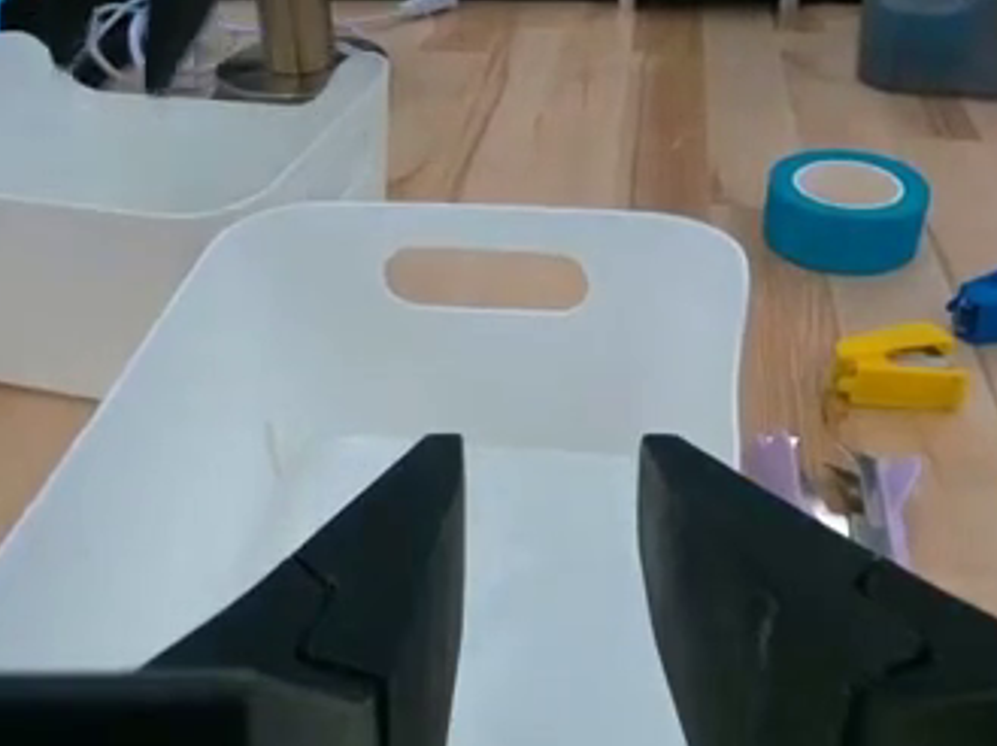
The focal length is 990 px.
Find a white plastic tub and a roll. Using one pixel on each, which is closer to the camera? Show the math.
White plastic tub: at (7, 201), depth ≈ 28.4 cm
Roll: at (846, 204), depth ≈ 38.2 cm
Depths: 28.4 < 38.2
Answer: white plastic tub
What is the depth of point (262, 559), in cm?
26.9
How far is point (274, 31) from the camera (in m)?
0.534
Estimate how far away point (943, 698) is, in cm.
5.3
